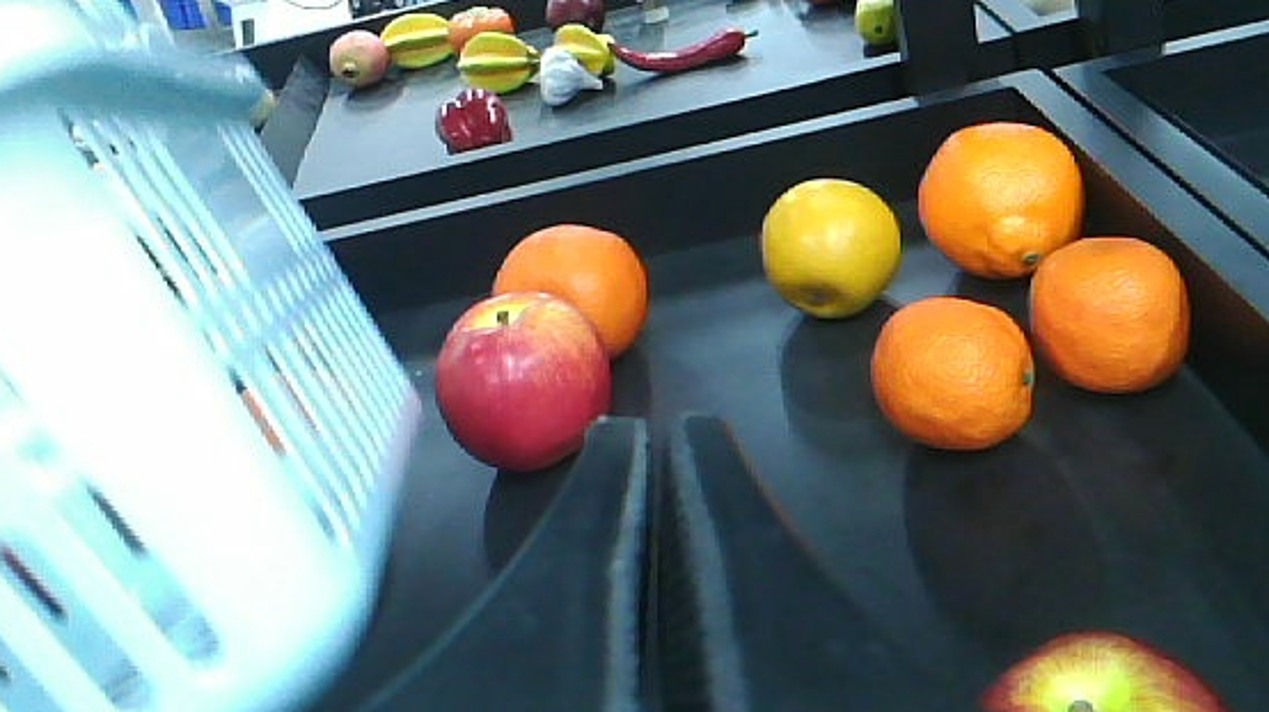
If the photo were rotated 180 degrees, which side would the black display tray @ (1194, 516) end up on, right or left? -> left
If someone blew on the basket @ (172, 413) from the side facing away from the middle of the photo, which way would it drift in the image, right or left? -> right
